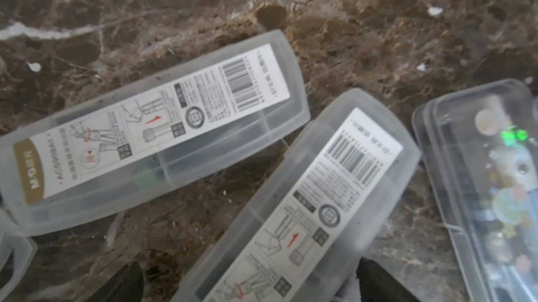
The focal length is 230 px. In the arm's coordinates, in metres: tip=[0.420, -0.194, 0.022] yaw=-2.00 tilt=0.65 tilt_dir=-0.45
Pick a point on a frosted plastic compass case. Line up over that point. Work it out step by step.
Frosted plastic compass case: pixel (296, 209)
Where the gripper would land: (250, 273)
Gap right in the picture ≈ 0.018 m
Gap up in the picture ≈ 0.025 m
Picture right, in the arm's axes = (cos(yaw), sin(yaw)) = (cos(-2.00), sin(-2.00)) = (-0.416, -0.909)
Picture up, in the arm's axes = (-sin(yaw), cos(yaw)) = (0.909, -0.416)
Move = gap right × picture right + gap up × picture up = 0.018 × (-0.416, -0.909) + 0.025 × (0.909, -0.416) = (0.015, -0.027) m
New position = tip + move = (0.420, -0.194) + (0.015, -0.027) = (0.435, -0.221) m
Length of the move = √(0.015² + (-0.027)²) = 0.031 m
Lined up before the move (within 0.02 m)? 0.031 ≥ 0.02, so no
